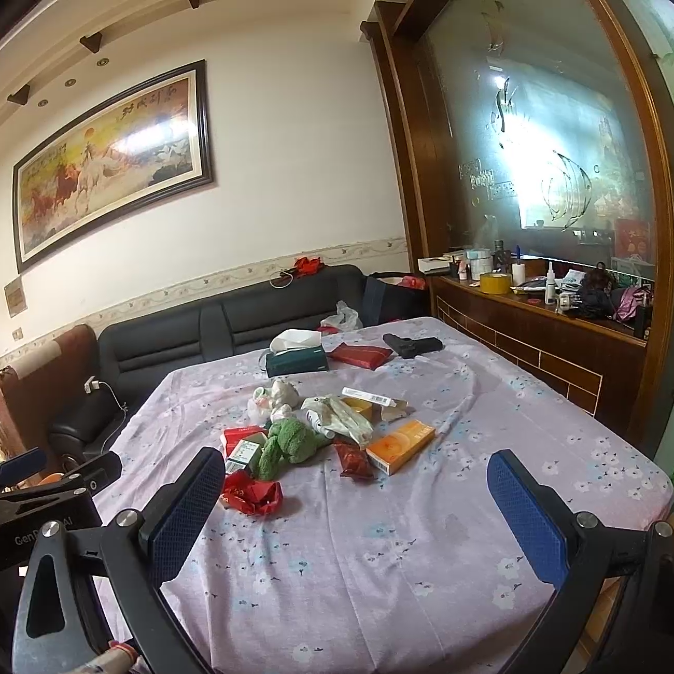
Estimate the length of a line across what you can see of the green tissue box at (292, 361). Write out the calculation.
True size ≈ 14.3 cm
Edge pixels: (266, 364), (326, 358)
Apparent size = √((326 − 266)² + (364 − 358)²) = 60 px
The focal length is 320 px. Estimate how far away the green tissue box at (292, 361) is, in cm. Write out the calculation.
Depth = focal length × true size / apparent size = 320 × 14.3 / 60 = 76.3 cm
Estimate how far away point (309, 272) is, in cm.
182.9
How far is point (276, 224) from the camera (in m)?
1.807
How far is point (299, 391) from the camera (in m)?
0.671
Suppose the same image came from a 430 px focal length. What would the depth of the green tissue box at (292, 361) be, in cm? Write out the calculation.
Depth = focal length × true size / apparent size = 430 × 14.3 / 60 = 102.5 cm
